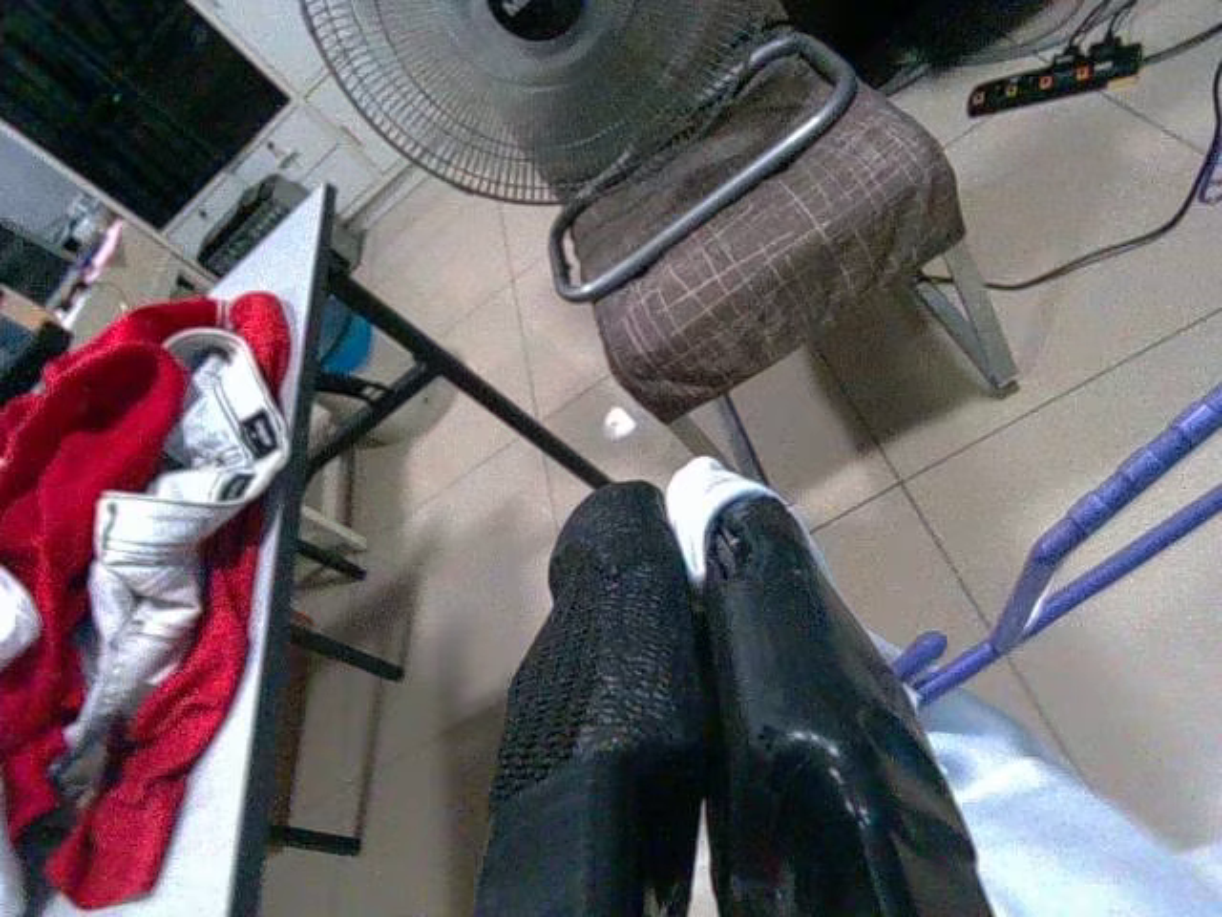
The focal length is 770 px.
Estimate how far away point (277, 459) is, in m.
0.542
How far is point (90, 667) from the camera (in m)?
0.468
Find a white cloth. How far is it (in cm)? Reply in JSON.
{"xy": [226, 447], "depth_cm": 57.0}
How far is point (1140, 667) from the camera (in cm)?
79.5
